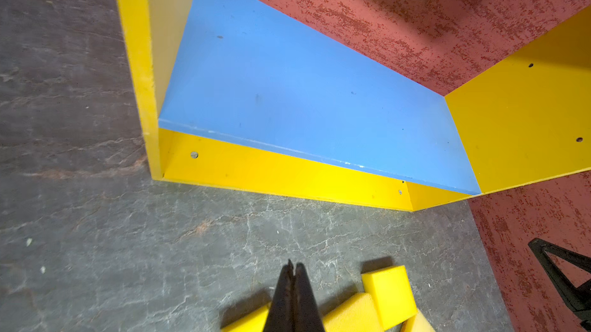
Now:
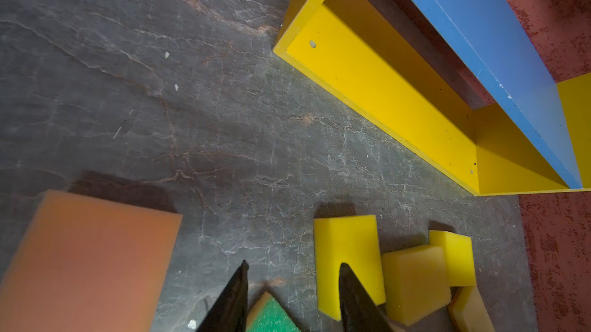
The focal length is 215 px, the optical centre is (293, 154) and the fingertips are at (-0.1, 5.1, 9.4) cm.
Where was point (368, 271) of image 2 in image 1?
out of view
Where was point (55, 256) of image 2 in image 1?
out of view
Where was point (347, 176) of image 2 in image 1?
[256, 264]
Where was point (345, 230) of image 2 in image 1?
out of view
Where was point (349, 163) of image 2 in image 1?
[257, 250]
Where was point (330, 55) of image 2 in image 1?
[217, 157]
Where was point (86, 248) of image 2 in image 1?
out of view
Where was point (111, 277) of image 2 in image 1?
out of view
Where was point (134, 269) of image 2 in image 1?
out of view
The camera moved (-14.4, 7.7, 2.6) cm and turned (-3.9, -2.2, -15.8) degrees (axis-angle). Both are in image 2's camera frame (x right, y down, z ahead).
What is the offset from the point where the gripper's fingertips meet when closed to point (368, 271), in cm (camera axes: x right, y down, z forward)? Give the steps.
Match in image 1: out of view, so can't triangulate
Depth ≈ 22.9 cm
Right of the camera ≈ 8.1 cm
Down from the camera ≈ 11.7 cm
From the fingertips = (right, down, depth) − fingertips = (8.1, 11.7, 22.9) − (-0.1, 5.1, 9.4) = (8.2, 6.6, 13.5) cm
Between the fingers? no
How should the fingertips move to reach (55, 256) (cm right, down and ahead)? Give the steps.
Match in image 1: out of view, so can't triangulate
Depth ≈ 11.4 cm
Right of the camera ≈ -12.6 cm
Down from the camera ≈ 5.1 cm
From the fingertips = (right, down, depth) − fingertips = (-12.6, 5.1, 11.4) − (-0.1, 5.1, 9.4) = (-12.5, 0.0, 2.0) cm
Between the fingers? no
